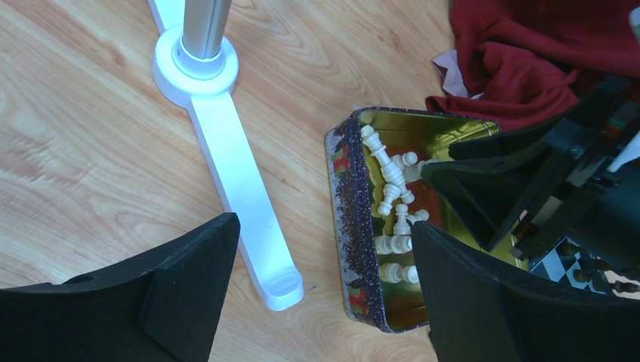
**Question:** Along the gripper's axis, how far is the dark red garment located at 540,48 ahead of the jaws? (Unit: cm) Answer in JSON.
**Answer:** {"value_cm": 24.1}

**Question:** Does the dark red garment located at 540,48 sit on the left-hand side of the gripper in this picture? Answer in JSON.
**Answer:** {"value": false}

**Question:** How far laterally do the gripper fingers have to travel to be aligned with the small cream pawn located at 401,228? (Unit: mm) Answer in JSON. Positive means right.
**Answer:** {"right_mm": 66}

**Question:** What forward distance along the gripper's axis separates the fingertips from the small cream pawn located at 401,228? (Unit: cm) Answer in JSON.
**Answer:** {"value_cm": 7.6}

